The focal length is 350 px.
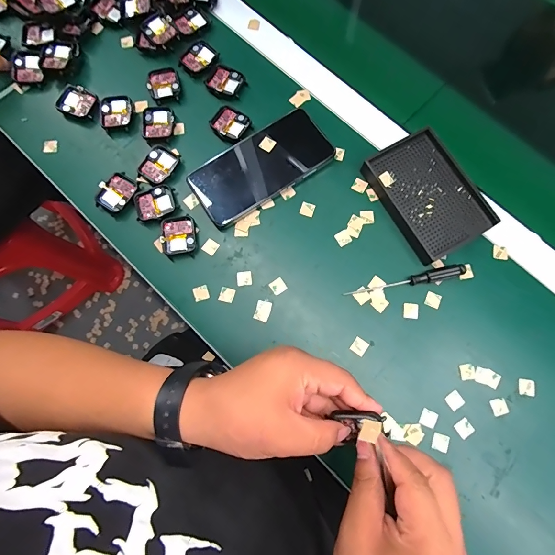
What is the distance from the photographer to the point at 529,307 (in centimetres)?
36.4

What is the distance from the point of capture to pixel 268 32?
45.7cm

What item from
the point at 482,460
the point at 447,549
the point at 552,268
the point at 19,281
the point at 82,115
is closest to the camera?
the point at 447,549

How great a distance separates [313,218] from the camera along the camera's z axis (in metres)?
0.39

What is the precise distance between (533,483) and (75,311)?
1173 millimetres

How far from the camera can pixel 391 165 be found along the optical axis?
38.6 cm

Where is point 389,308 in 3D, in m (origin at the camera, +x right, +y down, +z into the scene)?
(0.122, 0.034, 0.368)

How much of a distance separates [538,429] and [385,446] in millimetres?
201

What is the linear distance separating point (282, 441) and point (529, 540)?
28.2 centimetres

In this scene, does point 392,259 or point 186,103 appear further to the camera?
point 186,103

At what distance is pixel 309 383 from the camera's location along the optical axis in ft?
0.85

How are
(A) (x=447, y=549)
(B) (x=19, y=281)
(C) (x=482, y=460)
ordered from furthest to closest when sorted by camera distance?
(B) (x=19, y=281)
(C) (x=482, y=460)
(A) (x=447, y=549)

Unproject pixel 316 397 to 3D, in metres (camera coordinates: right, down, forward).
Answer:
(0.035, 0.104, 0.300)

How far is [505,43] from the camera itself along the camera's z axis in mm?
855

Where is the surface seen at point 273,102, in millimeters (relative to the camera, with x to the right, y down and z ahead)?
(-3, -217, 424)

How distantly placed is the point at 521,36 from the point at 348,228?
0.91 m

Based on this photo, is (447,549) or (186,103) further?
(186,103)

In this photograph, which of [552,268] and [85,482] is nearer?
[85,482]

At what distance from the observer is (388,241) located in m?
0.38

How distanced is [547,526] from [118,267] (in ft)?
3.76

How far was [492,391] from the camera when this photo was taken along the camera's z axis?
347 mm

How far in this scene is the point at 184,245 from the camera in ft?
1.26

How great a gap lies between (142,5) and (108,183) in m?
0.24
